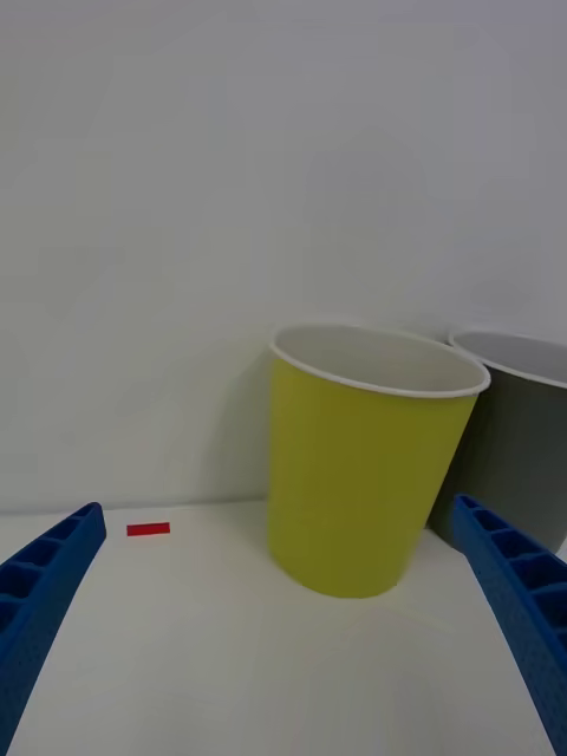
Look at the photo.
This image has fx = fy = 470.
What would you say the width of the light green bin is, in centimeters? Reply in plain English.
The light green bin is roughly 16.7 centimetres across.
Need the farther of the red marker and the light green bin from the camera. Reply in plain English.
Measured from the camera, the farther of the red marker and the light green bin is the red marker.
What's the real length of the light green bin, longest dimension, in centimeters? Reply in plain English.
Tip to tip, the light green bin measures about 27.8 centimetres.
